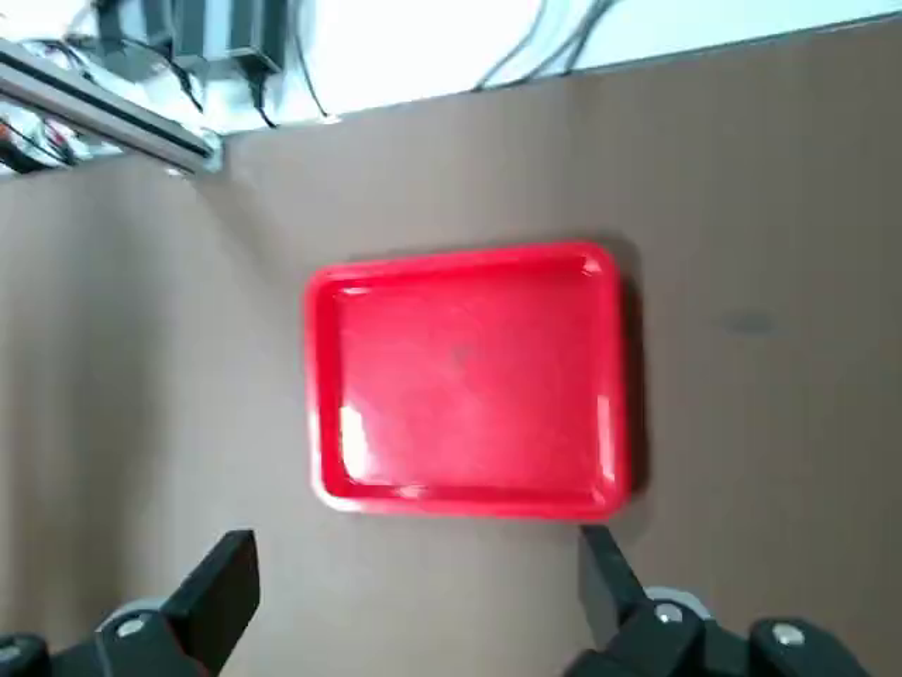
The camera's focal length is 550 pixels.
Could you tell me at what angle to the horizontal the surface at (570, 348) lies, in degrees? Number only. 1
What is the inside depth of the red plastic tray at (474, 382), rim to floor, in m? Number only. 0.031
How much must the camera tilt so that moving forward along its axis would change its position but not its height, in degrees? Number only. 73
